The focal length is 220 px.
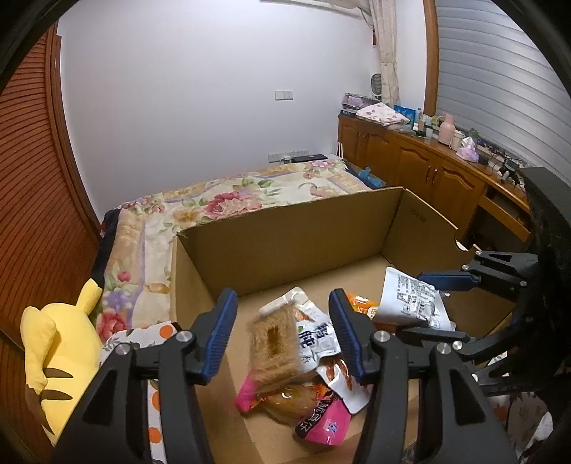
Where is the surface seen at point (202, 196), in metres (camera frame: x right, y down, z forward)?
(-0.414, -0.205, 1.049)

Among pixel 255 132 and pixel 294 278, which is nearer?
pixel 294 278

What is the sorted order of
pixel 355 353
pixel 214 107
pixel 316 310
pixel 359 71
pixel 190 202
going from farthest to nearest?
pixel 359 71
pixel 214 107
pixel 190 202
pixel 316 310
pixel 355 353

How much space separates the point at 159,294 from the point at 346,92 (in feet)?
7.255

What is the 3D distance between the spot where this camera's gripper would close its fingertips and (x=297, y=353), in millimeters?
94

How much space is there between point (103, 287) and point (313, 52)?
84.80 inches

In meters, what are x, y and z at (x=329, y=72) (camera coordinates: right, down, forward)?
(0.414, -1.510, 1.573)

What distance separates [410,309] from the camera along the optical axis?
0.122 meters

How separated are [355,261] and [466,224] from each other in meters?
1.212

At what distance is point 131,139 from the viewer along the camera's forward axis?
1.323 metres

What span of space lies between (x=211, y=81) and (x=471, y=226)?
82.71 inches

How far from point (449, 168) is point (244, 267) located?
1.381 metres

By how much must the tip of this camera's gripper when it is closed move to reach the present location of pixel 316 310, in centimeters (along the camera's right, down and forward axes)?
(3.9, 5.3, 12.2)

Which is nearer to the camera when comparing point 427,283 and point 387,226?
point 427,283

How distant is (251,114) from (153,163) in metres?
0.921

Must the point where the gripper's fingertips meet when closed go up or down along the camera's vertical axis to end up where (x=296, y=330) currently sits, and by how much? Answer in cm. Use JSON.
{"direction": "down", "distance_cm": 5.8}

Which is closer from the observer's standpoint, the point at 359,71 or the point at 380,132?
the point at 380,132

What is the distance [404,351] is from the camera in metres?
0.063

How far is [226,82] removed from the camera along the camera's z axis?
4.505 feet

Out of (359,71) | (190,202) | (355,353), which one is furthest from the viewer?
(359,71)

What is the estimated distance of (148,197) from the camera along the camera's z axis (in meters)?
0.995

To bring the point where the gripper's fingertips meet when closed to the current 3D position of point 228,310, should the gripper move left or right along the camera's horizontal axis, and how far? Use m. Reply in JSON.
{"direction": "left", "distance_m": 0.028}

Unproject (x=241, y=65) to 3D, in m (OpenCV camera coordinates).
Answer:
(-0.341, -1.360, 1.321)

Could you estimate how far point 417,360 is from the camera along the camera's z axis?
6.1cm

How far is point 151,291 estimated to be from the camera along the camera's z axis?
56.4 cm

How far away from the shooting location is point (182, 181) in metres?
1.748

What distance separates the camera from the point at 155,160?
1.528m
